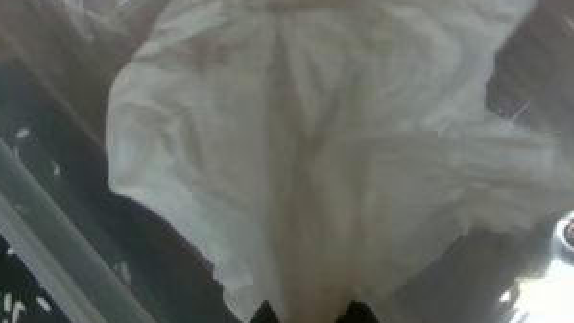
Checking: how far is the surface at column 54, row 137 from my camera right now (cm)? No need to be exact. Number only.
24

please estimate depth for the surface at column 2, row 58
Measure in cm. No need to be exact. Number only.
24

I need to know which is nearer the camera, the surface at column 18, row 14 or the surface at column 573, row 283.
surface at column 573, row 283

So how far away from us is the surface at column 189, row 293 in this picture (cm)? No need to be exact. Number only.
23

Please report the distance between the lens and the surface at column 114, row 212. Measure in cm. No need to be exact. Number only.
23

